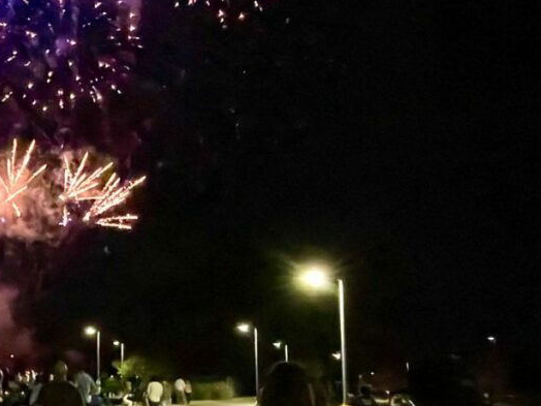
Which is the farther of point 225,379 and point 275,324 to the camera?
point 275,324

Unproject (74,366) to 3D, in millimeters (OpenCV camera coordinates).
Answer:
(-5758, 4815, 29357)

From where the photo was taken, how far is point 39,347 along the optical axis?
6043cm

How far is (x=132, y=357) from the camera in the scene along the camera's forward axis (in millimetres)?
52717

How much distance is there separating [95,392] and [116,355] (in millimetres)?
39118

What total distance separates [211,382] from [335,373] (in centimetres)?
674

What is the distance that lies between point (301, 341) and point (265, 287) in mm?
6363

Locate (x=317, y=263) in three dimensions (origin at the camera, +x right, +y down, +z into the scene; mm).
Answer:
(908, 1196, 19854)

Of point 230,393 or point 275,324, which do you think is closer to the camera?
point 230,393

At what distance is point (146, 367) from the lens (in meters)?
49.6

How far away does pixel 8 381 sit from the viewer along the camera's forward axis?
27.6m

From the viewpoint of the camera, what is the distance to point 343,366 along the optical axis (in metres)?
17.4

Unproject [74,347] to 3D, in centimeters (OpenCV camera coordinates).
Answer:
(-1163, 863, 5928)

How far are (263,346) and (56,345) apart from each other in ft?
42.1

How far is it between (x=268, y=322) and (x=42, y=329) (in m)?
14.3

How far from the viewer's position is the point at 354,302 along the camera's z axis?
7029 cm

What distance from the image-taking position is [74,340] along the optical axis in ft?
202

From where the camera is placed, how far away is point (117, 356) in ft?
202

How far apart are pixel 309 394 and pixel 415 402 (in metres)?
0.73

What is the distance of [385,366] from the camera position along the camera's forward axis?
6012 centimetres
